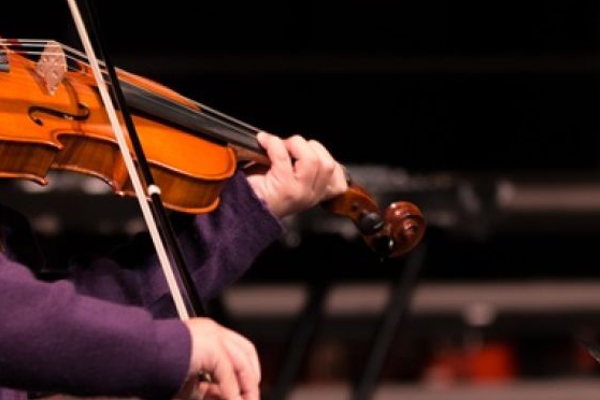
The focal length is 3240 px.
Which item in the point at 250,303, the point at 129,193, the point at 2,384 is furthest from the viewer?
the point at 250,303

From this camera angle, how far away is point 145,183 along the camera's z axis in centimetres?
282

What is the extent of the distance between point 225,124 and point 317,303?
321cm

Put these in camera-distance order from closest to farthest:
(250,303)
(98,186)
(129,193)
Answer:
(129,193) → (98,186) → (250,303)

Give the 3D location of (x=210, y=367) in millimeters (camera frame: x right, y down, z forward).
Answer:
(-65, 122, 2366)

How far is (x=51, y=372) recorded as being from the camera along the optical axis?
2254mm

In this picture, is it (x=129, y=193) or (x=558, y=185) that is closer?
(x=129, y=193)

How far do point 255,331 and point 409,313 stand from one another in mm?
380

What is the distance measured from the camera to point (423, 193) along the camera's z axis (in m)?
6.10

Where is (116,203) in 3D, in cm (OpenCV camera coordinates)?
(-34, 1, 598)

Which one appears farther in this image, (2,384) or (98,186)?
(98,186)

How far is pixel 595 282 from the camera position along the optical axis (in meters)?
9.03

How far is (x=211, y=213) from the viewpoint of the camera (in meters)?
3.35

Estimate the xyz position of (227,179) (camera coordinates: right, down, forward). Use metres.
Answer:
(-0.07, -0.02, 3.35)

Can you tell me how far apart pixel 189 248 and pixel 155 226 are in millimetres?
572

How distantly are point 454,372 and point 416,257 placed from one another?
205 cm

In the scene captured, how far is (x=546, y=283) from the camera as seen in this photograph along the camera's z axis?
894 centimetres

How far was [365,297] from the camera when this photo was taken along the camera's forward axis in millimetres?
8257

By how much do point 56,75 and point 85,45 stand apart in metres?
0.46

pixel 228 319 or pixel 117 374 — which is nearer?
pixel 117 374

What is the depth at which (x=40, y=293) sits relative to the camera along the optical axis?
7.43 ft

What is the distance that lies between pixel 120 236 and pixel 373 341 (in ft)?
3.25

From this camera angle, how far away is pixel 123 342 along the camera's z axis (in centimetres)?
229
